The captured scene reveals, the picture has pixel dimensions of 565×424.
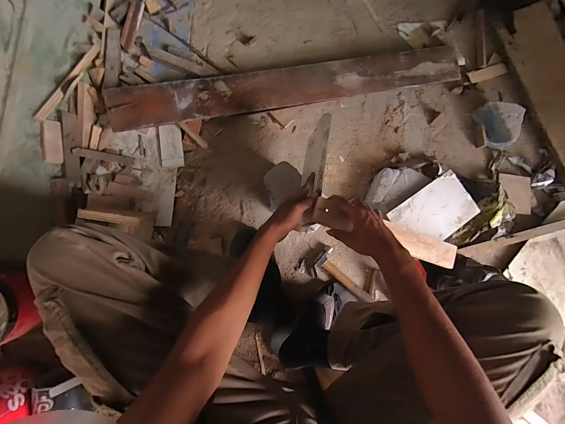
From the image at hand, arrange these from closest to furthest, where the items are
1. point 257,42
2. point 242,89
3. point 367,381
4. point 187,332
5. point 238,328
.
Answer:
1. point 187,332
2. point 238,328
3. point 367,381
4. point 242,89
5. point 257,42

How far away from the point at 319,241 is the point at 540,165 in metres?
0.799

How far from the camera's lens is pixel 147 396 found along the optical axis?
249 mm

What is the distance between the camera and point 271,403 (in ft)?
1.211

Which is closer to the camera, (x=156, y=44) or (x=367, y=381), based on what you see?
(x=367, y=381)

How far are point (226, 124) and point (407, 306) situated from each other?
25.52 inches

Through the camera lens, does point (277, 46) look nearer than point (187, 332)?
No

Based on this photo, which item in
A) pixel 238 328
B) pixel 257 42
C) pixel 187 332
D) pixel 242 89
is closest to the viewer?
pixel 187 332

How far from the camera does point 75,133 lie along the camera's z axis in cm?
63.9

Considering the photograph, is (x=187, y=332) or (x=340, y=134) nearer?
(x=187, y=332)

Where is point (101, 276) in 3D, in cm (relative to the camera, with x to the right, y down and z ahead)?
(-24.8, 8.8, 34.4)

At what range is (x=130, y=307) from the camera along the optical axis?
341 mm

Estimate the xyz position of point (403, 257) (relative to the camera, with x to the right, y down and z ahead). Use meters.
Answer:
(0.192, 0.072, 0.398)

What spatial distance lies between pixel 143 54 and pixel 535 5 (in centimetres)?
129.9

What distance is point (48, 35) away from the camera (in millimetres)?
624

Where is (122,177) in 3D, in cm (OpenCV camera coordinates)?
(-43.0, -9.3, 67.3)

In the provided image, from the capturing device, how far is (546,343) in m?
0.327

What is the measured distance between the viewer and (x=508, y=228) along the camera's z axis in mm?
776

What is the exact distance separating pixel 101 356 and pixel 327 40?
3.194ft

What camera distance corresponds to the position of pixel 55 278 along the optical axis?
0.326 meters

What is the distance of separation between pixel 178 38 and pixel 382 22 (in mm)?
671

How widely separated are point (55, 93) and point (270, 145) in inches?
21.42

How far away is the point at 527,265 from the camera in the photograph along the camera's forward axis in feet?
2.574
